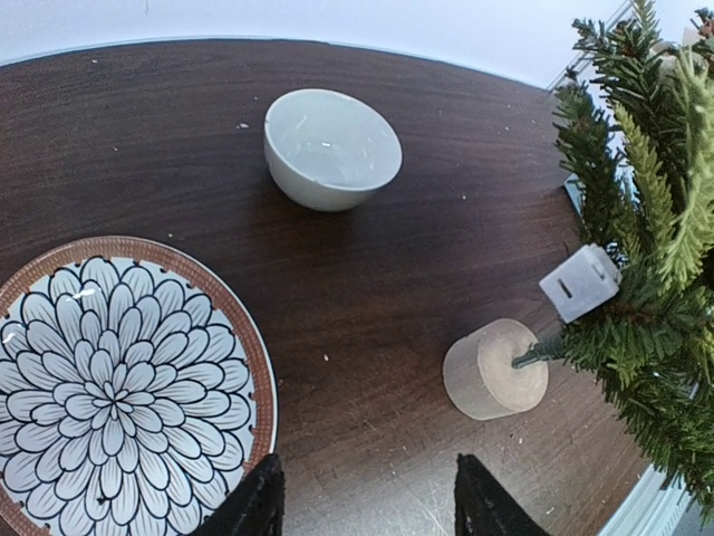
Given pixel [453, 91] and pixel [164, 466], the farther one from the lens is pixel [453, 91].
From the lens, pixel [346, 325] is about 28.8 centimeters away.
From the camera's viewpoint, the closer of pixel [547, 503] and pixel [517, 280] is pixel [547, 503].
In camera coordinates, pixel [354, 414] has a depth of 25.9 centimeters.
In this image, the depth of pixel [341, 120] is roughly 32.0 centimeters.
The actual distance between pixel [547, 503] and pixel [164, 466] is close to 32.3 centimeters.
